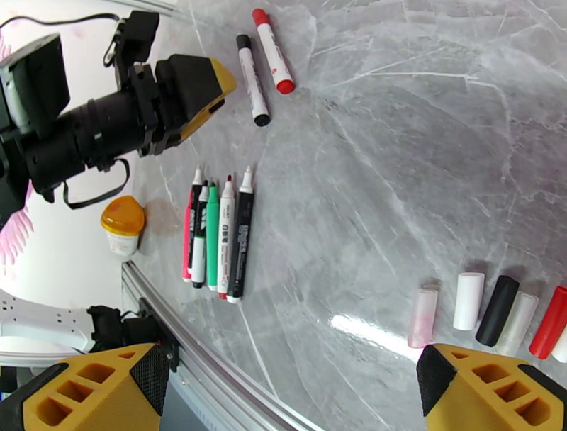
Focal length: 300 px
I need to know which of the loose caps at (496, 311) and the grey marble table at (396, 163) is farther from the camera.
grey marble table
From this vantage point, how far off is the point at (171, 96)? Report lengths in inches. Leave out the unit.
8.3
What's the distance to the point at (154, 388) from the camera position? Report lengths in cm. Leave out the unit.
7.9
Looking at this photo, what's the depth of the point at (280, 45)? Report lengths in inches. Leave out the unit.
11.0
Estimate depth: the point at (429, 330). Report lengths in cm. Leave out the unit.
15.7
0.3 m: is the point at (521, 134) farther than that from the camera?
no
